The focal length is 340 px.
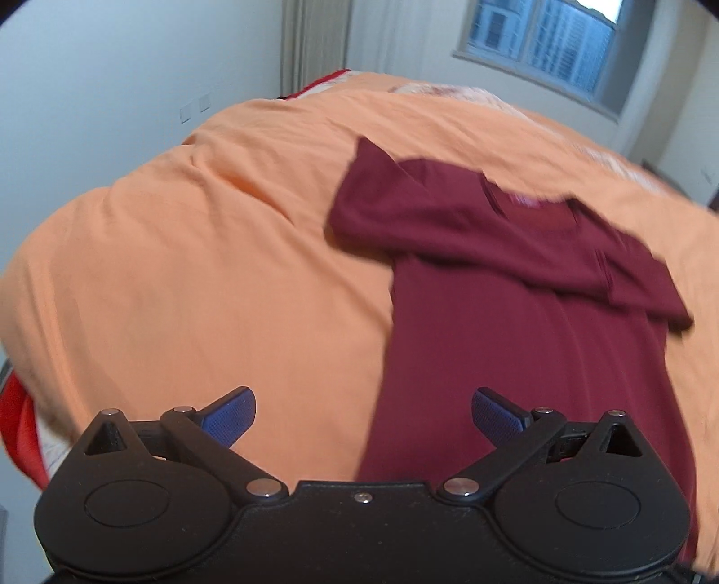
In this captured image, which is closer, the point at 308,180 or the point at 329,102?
the point at 308,180

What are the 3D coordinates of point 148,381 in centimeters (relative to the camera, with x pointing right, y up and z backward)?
(-15.7, -4.9, -20.2)

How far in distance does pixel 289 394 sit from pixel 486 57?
9.180 feet

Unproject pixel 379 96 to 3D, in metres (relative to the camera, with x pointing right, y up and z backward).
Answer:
(0.024, 0.414, -0.550)

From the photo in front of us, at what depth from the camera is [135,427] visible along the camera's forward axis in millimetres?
82

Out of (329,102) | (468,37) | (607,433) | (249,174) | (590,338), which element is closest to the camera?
(607,433)

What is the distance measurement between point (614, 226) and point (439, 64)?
7.616 feet

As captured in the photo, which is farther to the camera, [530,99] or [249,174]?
[530,99]

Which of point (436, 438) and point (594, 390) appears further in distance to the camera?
point (594, 390)

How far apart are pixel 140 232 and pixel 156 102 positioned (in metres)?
1.60

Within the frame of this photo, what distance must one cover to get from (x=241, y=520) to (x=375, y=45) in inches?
110.64

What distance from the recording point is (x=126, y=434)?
0.07 meters

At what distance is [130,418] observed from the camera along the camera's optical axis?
0.19 metres

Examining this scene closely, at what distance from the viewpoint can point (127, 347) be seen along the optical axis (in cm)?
20.9

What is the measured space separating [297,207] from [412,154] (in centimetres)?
22.5

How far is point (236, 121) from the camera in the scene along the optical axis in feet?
1.58

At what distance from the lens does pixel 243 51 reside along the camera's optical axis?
63.98 inches

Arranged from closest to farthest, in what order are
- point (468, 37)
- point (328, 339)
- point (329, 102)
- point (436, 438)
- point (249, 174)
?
point (436, 438), point (328, 339), point (249, 174), point (329, 102), point (468, 37)

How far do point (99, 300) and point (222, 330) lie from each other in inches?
4.68

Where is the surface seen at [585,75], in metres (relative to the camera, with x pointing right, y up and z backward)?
(1.998, 2.163, -1.988)

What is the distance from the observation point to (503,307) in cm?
30.8

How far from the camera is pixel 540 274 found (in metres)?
0.34

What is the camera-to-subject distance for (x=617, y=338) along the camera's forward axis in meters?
0.32
